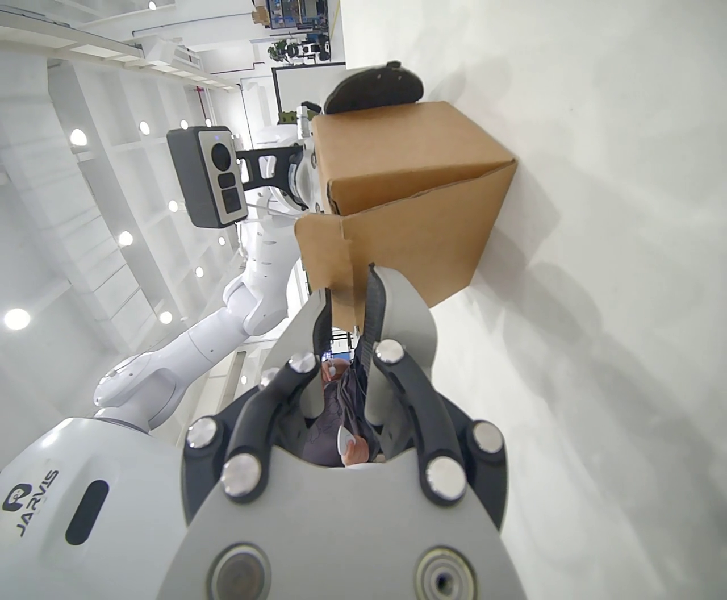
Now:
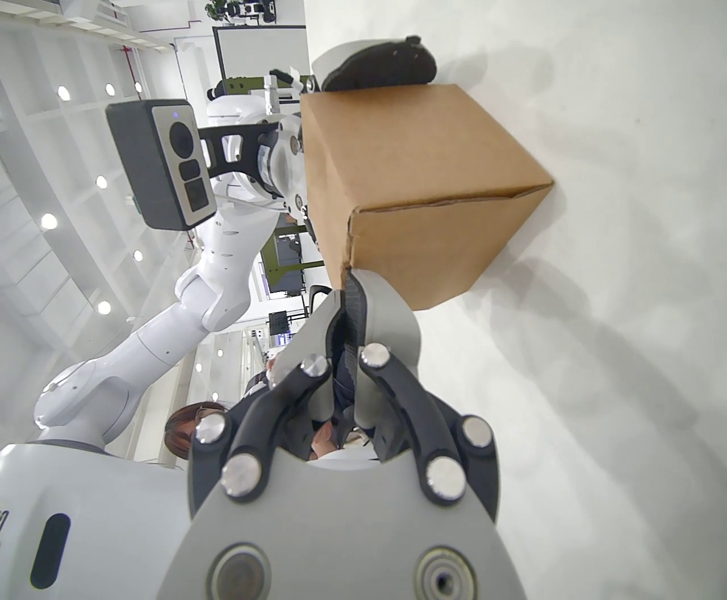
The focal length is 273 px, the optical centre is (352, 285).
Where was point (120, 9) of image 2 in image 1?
[194, 54]
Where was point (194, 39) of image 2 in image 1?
[258, 79]
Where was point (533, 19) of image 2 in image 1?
[494, 35]
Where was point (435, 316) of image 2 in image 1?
[444, 316]
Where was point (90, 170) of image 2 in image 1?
[163, 195]
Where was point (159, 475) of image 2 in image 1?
hidden
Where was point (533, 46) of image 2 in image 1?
[496, 57]
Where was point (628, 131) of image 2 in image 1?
[564, 115]
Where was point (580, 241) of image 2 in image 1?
[541, 221]
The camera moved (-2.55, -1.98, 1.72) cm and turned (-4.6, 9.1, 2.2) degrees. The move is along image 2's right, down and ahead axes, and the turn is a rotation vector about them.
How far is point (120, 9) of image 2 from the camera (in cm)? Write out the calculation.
In image 1: (194, 54)
Lens distortion: too large to triangulate
Estimated depth: about 439.2 cm
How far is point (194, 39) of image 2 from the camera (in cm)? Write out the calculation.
In image 1: (258, 79)
Lens distortion: too large to triangulate
Estimated depth: about 508.9 cm
